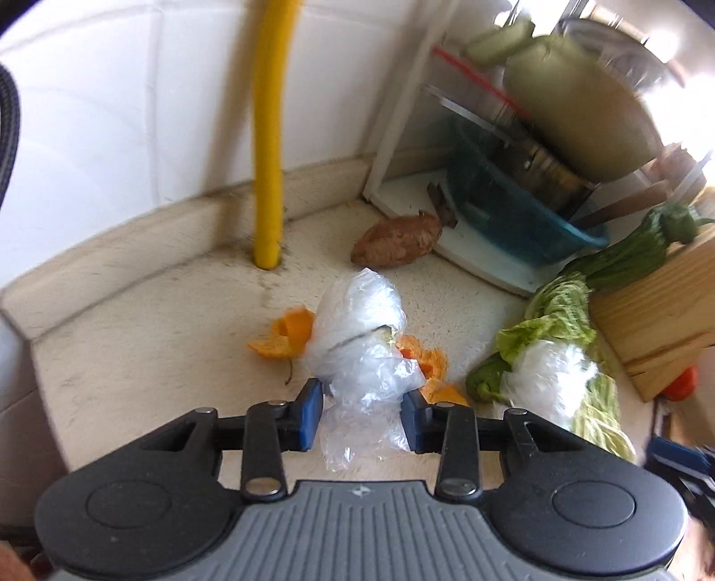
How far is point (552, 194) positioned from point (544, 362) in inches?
7.95

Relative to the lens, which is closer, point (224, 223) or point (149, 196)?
point (149, 196)

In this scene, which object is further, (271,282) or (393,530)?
(271,282)

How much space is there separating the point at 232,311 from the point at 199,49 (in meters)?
0.17

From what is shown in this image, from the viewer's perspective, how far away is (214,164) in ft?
0.64

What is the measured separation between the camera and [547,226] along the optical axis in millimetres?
266

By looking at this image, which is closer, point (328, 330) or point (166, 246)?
point (328, 330)

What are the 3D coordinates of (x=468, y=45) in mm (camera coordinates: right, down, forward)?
(81, -198, 185)

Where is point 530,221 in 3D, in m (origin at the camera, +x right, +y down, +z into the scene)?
(0.154, -0.078, 0.270)

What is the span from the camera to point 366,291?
0.15 m

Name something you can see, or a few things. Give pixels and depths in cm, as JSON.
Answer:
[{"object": "countertop", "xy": [156, 357], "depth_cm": 17.7}]

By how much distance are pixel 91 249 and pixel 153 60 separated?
0.12m

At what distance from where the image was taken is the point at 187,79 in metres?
0.13

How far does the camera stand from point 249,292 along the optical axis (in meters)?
0.23

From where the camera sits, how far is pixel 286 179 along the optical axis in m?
0.25

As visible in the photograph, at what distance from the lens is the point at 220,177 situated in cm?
20.8

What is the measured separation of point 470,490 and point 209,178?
9.05 inches

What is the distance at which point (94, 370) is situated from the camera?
6.13 inches
